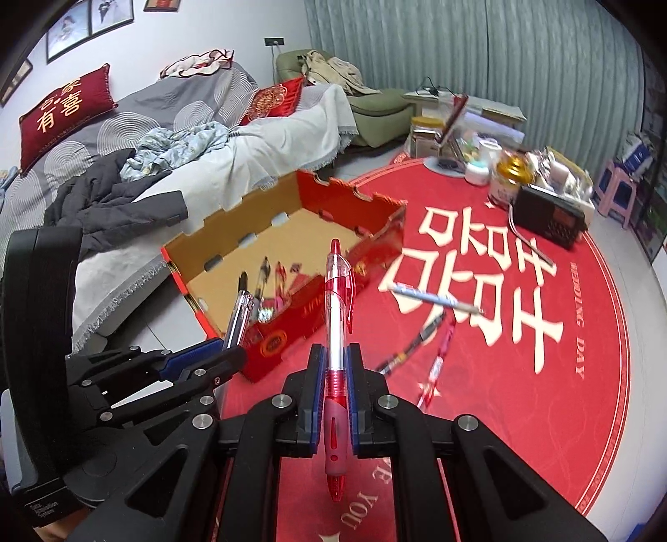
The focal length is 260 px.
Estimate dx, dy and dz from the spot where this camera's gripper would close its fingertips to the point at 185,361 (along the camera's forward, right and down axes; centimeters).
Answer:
(1.0, -9.8, 1.3)

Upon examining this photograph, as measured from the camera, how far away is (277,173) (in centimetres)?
112.6

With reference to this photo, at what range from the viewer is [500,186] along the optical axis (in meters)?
0.440

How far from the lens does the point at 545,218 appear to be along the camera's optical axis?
0.367 metres

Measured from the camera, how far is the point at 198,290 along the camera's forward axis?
0.386 meters

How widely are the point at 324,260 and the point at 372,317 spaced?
0.422 feet

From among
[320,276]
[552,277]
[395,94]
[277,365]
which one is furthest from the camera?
[395,94]

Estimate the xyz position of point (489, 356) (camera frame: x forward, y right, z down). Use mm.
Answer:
(261, 185, 87)

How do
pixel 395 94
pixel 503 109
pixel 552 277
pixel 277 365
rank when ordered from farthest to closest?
pixel 395 94
pixel 503 109
pixel 552 277
pixel 277 365

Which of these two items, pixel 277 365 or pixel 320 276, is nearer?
pixel 320 276

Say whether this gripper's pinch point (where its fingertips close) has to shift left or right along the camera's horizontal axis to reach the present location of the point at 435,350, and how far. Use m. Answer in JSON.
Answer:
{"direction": "right", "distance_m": 0.115}

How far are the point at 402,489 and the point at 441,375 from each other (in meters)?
0.241

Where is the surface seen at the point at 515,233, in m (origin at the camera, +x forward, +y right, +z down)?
(0.402, 0.347, -0.100)

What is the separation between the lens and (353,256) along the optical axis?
290 millimetres

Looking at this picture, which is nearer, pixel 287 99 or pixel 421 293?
pixel 421 293

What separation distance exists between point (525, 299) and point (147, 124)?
170.8 cm

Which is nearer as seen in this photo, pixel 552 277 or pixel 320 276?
pixel 320 276

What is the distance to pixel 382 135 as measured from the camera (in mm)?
1696

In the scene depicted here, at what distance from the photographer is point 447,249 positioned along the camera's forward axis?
39.5 cm

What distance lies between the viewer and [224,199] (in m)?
0.938

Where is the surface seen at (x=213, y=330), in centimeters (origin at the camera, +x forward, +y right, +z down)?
(22.1, -11.6, 4.4)

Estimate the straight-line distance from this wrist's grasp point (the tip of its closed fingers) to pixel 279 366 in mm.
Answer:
182

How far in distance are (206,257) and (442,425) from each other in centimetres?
43.7

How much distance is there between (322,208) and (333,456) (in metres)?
0.429

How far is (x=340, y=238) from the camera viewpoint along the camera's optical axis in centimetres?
43.2

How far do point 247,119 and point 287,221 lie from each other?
130.7 centimetres

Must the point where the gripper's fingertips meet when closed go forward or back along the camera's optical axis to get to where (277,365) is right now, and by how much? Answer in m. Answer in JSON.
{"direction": "forward", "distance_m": 0.159}
